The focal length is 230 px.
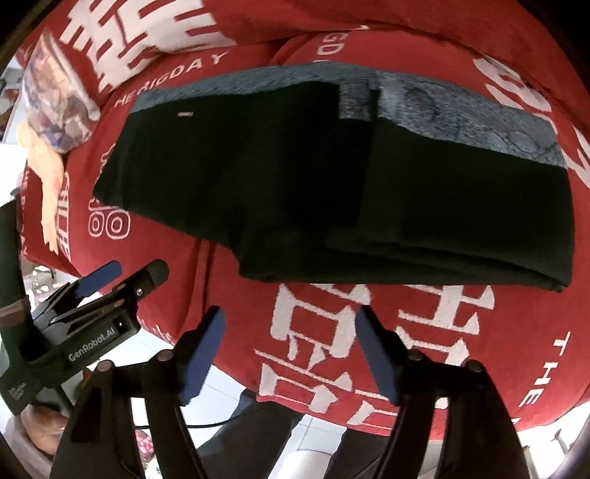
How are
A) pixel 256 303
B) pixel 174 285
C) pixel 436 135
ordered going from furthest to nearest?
pixel 174 285 → pixel 256 303 → pixel 436 135

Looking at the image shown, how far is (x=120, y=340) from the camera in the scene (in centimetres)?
10.1

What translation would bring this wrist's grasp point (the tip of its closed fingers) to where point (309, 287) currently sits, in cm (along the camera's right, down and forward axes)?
(1.6, -0.6, 6.2)

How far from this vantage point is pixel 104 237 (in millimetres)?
296

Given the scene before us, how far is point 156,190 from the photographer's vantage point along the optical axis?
9.03 inches

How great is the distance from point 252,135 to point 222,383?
1.009 meters

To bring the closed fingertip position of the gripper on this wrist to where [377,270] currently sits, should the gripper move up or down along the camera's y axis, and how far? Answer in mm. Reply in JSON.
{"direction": "up", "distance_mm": 23}

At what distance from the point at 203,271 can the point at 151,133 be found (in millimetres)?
201

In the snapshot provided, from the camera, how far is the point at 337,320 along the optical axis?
18.3cm

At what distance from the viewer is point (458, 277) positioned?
0.136m

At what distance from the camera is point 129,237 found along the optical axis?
0.274 m

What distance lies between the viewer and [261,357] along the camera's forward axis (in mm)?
218

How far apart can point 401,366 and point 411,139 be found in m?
0.143

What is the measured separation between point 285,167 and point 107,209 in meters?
0.327

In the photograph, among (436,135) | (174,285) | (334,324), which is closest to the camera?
(436,135)

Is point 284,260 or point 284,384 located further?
point 284,384

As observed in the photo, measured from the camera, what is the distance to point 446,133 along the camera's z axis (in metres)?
0.122

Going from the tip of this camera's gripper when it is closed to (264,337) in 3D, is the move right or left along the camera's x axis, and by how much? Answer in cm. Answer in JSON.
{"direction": "left", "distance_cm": 2.6}

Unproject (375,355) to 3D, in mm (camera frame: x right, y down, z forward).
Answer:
(38, 46, 87)

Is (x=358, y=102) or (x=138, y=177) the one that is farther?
(x=138, y=177)

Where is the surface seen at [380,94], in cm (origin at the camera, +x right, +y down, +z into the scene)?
(6.5, -11.3, 12.5)

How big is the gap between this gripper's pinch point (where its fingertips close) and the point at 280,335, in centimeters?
8.8

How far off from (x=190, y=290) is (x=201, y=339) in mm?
191

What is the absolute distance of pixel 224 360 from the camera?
250 millimetres

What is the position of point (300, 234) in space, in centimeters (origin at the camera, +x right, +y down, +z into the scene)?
(0.8, -1.3, 17.4)

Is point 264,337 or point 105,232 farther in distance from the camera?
point 105,232
